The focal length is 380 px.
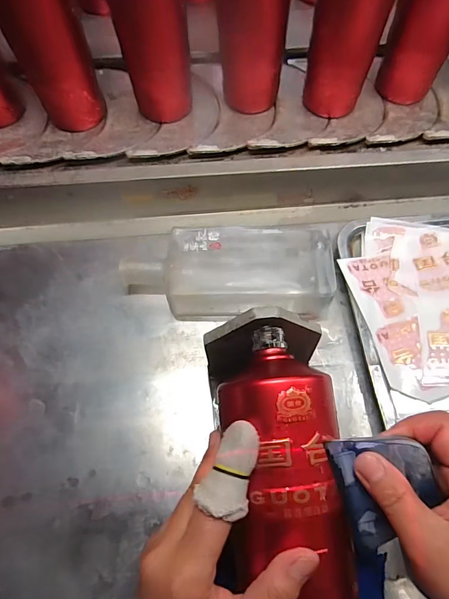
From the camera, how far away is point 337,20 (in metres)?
0.436

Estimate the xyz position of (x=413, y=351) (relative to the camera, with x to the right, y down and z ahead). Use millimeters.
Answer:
(201, 56, 389)

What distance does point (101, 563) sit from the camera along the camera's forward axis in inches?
12.14

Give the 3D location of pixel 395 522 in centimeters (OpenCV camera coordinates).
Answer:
(9.8, 12.8, 20.4)

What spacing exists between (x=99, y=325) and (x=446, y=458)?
346 mm

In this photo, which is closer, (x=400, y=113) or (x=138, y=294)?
(x=138, y=294)

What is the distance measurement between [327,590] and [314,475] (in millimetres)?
72

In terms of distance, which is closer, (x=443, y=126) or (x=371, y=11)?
(x=371, y=11)

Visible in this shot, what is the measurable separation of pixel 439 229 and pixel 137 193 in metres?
0.380

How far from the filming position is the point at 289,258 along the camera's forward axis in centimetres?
40.1

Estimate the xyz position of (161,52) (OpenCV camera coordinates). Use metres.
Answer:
(-0.074, -0.292, 0.474)

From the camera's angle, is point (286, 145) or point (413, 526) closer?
point (413, 526)

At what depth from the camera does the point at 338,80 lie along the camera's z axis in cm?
48.8

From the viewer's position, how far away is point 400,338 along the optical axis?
39.8 centimetres

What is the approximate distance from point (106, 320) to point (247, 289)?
162 millimetres

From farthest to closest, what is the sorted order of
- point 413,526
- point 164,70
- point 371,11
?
point 164,70 > point 371,11 > point 413,526

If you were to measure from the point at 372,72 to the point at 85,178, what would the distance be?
0.432 metres

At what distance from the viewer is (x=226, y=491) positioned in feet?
0.687

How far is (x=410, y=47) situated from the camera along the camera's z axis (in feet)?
1.609

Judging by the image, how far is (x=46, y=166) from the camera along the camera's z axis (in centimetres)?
49.2

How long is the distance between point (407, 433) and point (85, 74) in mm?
524

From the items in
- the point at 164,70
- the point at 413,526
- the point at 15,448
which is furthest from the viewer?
the point at 164,70

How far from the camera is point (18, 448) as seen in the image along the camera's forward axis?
1.185ft
